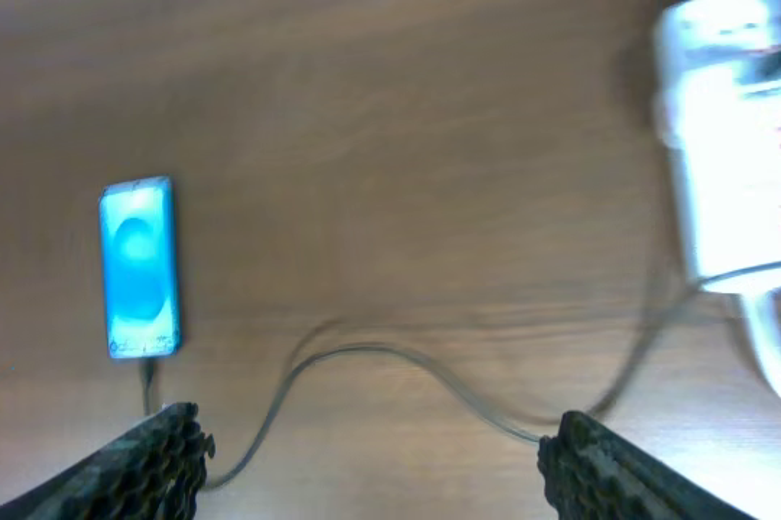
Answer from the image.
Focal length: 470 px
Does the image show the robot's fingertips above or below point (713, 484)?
Above
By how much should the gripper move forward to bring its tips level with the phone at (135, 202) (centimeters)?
About 34.5 centimeters
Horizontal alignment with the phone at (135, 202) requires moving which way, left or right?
Left
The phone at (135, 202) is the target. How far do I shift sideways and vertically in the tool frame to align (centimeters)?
23.2 centimeters to the left, 6.3 centimeters down
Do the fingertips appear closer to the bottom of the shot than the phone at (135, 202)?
Yes
